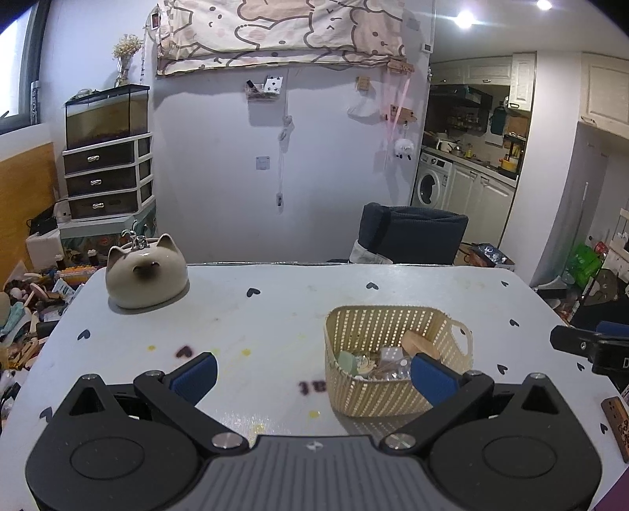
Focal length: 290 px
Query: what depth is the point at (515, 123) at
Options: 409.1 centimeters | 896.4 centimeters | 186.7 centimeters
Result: 186.7 centimeters
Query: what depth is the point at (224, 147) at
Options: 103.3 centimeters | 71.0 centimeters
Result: 103.3 centimeters
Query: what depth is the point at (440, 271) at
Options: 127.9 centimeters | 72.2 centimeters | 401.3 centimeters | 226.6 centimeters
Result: 72.2 centimeters
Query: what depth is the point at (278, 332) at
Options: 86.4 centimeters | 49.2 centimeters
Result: 49.2 centimeters
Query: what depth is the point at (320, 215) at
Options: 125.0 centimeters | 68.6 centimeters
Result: 125.0 centimeters
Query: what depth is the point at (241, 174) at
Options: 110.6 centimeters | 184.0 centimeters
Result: 110.6 centimeters
